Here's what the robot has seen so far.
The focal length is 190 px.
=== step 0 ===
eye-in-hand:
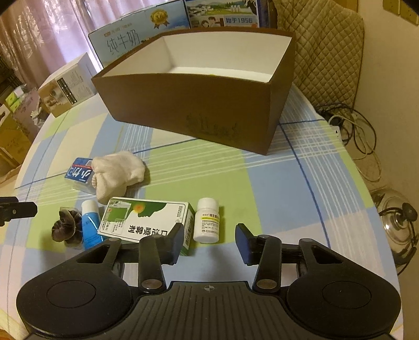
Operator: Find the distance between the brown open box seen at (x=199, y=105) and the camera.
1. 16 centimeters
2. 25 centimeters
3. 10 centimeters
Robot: 2
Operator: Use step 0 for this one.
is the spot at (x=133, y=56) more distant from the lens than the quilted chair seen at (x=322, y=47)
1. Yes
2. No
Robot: 2
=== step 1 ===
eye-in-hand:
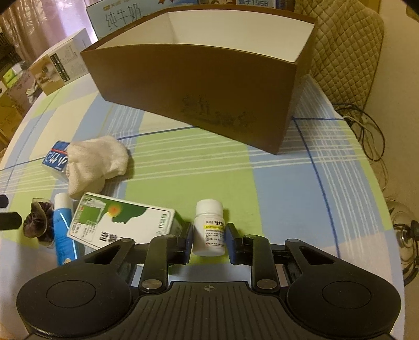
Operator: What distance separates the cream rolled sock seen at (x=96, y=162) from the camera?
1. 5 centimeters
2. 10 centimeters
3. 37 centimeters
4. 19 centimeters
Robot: 4
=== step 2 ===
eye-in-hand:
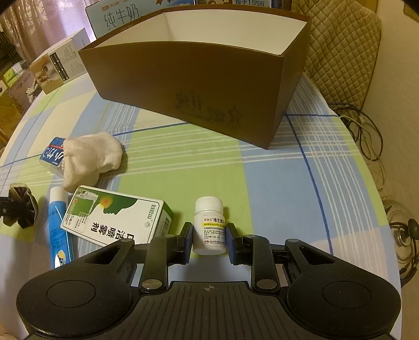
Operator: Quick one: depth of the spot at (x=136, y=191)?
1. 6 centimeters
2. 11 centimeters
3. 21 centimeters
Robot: 3
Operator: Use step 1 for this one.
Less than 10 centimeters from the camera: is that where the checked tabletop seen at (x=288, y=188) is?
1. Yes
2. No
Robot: 2
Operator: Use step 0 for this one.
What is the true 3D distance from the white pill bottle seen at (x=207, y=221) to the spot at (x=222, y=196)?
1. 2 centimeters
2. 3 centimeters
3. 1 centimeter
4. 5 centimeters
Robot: 4
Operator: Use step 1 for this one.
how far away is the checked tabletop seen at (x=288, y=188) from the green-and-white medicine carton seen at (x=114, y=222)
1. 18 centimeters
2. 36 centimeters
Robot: 1
